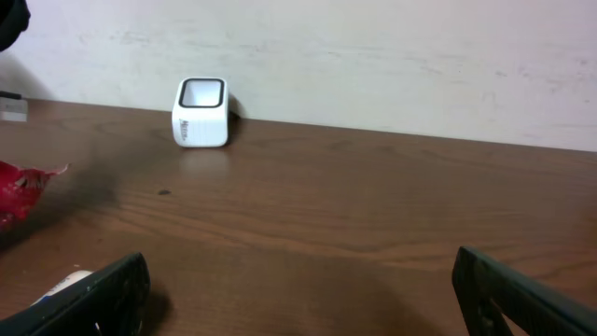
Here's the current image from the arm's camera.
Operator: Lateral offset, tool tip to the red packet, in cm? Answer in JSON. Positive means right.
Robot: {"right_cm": -27}
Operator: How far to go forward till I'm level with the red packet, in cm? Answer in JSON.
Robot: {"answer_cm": 19}
